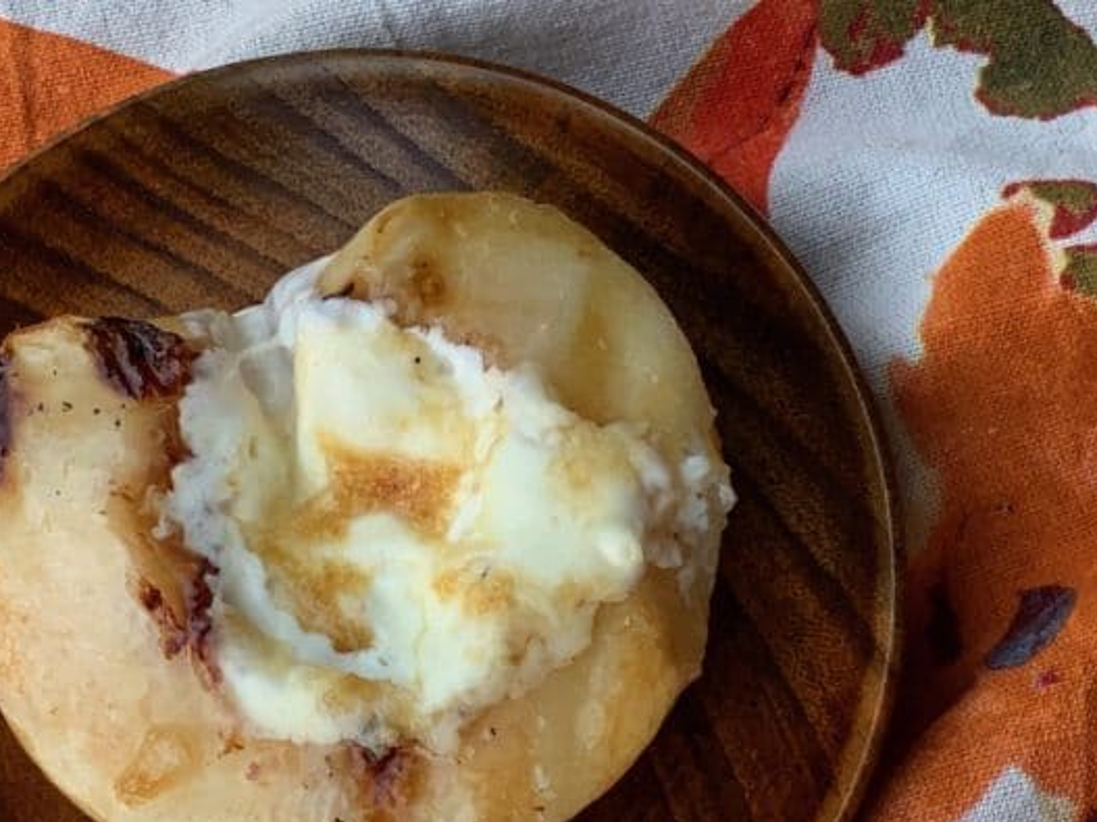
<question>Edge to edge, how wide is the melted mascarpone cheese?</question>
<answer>It's about 5.3 cm across.</answer>
